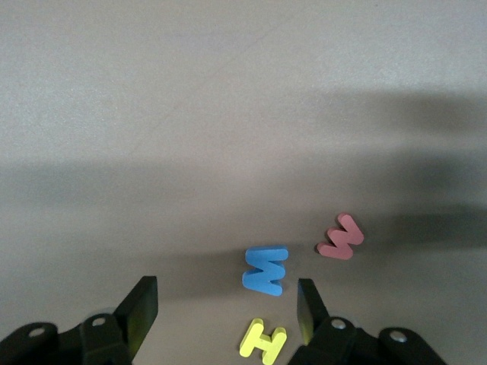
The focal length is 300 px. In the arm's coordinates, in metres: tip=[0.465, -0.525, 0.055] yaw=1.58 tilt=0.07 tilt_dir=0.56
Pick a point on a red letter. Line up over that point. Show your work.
Red letter: pixel (341, 236)
Going straight down, the gripper lands at: (229, 254)
Error right in the picture ≈ 0.083 m
Error up in the picture ≈ 0.014 m
Picture right, in the arm's axes = (cos(yaw), sin(yaw)) = (cos(1.58), sin(1.58)) = (-0.009, 1.000)
Picture up, in the arm's axes = (-sin(yaw), cos(yaw)) = (-1.000, -0.009)
Move = error right · picture right + error up · picture up = 0.083 · (-0.009, 1.000) + 0.014 · (-1.000, -0.009) = (-0.015, 0.083) m
Goal = tip + move = (0.465, -0.525) + (-0.015, 0.083) = (0.450, -0.442) m
Distance to move = √((-0.015)² + 0.083²) = 0.084 m
Lined up already (within 0.02 m)? 0.084 ≥ 0.02, so no
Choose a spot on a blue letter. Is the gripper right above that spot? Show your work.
Blue letter: pixel (266, 271)
Going straight down, the gripper lands at: (229, 254)
Error right in the picture ≈ 0.028 m
Error up in the picture ≈ -0.010 m
Picture right, in the arm's axes = (cos(yaw), sin(yaw)) = (cos(1.58), sin(1.58)) = (-0.009, 1.000)
Picture up, in the arm's axes = (-sin(yaw), cos(yaw)) = (-1.000, -0.009)
Move = error right · picture right + error up · picture up = 0.028 · (-0.009, 1.000) + (-0.010) · (-1.000, -0.009) = (0.010, 0.028) m
Goal = tip + move = (0.465, -0.525) + (0.010, 0.028) = (0.475, -0.497) m
Distance to move = √(0.010² + 0.028²) = 0.030 m
Lined up (within 0.02 m)? 0.030 ≥ 0.02, so no
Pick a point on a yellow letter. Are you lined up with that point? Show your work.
Yellow letter: pixel (263, 342)
Going straight down, the gripper lands at: (229, 254)
Error right in the picture ≈ 0.024 m
Error up in the picture ≈ -0.070 m
Picture right, in the arm's axes = (cos(yaw), sin(yaw)) = (cos(1.58), sin(1.58)) = (-0.009, 1.000)
Picture up, in the arm's axes = (-sin(yaw), cos(yaw)) = (-1.000, -0.009)
Move = error right · picture right + error up · picture up = 0.024 · (-0.009, 1.000) + (-0.070) · (-1.000, -0.009) = (0.070, 0.025) m
Goal = tip + move = (0.465, -0.525) + (0.070, 0.025) = (0.535, -0.500) m
Distance to move = √(0.070² + 0.025²) = 0.074 m
Lined up (within 0.02 m)? 0.074 ≥ 0.02, so no
